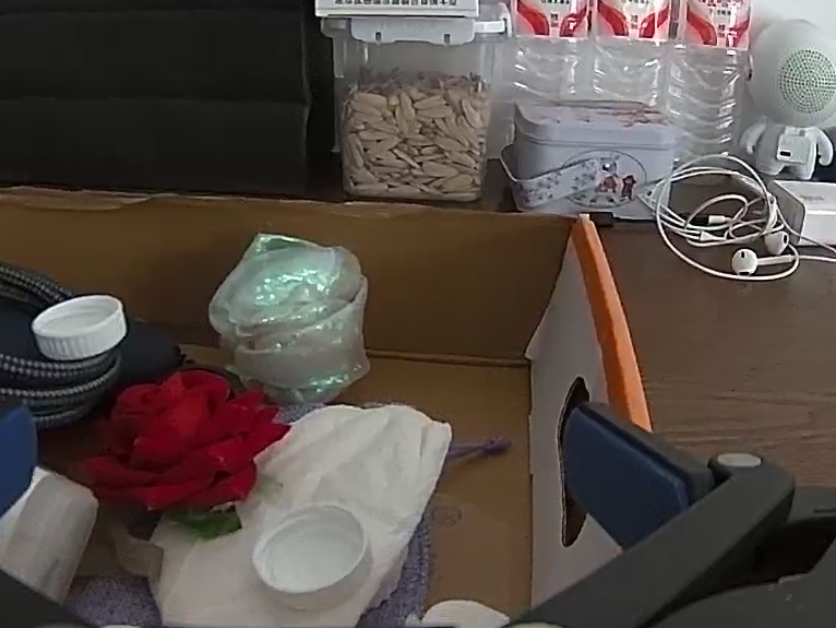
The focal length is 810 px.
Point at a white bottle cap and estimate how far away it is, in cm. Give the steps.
Position in the image: (84, 327)
Opposite edges: (35, 339), (124, 316)
Span in pixels = √((124 − 35)² + (339 − 316)²) = 92 px
True span ≈ 2.9 cm
Depth = focal length × true span / span in pixels = 810 × 2.9 / 92 = 25.5 cm
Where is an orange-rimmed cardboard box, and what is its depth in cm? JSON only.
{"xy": [497, 322], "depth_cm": 33.5}
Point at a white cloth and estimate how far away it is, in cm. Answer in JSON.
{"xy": [375, 465], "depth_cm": 23.1}
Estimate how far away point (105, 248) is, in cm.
36.5
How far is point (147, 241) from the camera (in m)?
0.36
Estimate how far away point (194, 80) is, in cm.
55.0
